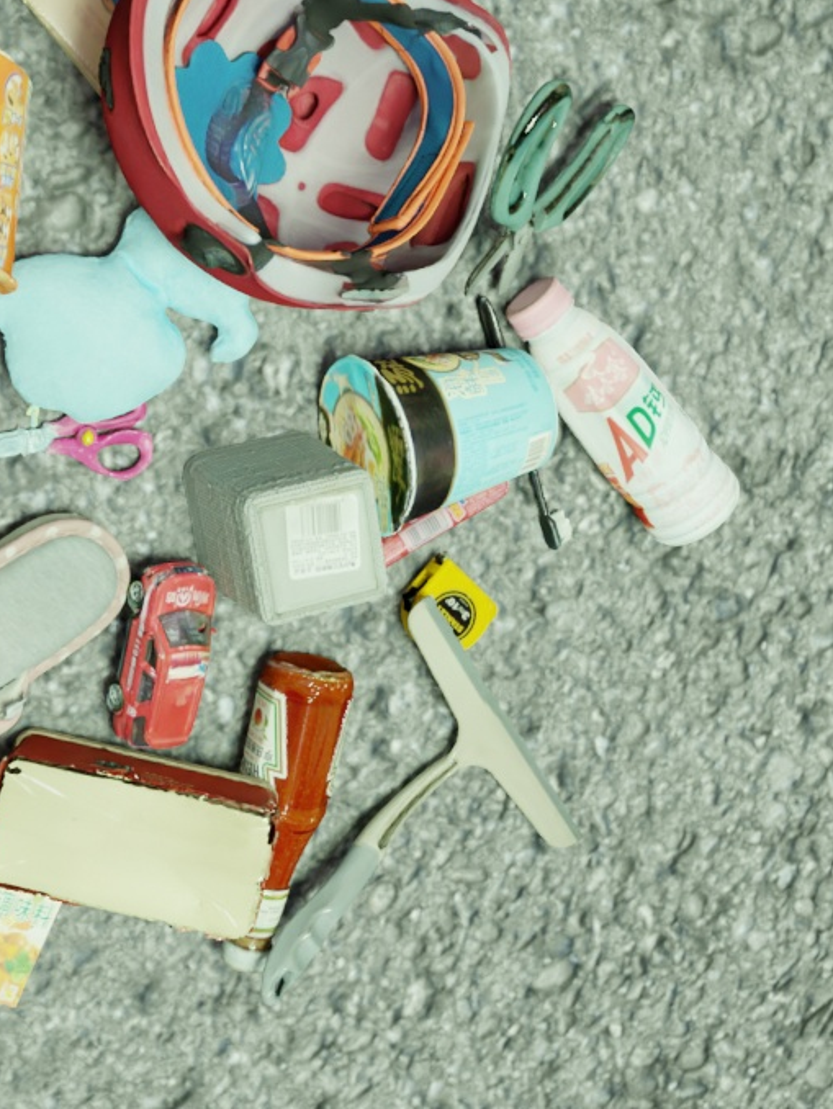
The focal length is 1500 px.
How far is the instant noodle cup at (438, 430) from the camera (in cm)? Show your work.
Opposite edges: (320, 433), (560, 433)
Actual size ≈ 14.8 cm
Size in the image = 560 - 320 = 240 px
Distance = focal length × actual size / size in the image = 1500 × 14.8 / 240 = 92.5 cm
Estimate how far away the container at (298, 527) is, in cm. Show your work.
Opposite edges: (192, 545), (378, 510)
Actual size ≈ 11.2 cm
Size in the image = √((378 - 192)² + (545 - 510)²) = 189 px
Distance = focal length × actual size / size in the image = 1500 × 11.2 / 189 = 88.9 cm
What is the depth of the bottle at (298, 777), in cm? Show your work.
Opposite edges: (312, 654), (241, 971)
Actual size ≈ 20.8 cm
Size in the image = √((312 - 241)² + (971 - 654)²) = 325 px
Distance = focal length × actual size / size in the image = 1500 × 20.8 / 325 = 96.0 cm
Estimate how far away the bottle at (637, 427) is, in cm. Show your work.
Opposite edges: (524, 288), (713, 532)
Actual size ≈ 20.1 cm
Size in the image = √((713 - 524)² + (532 - 288)²) = 309 px
Distance = focal length × actual size / size in the image = 1500 × 20.1 / 309 = 97.6 cm
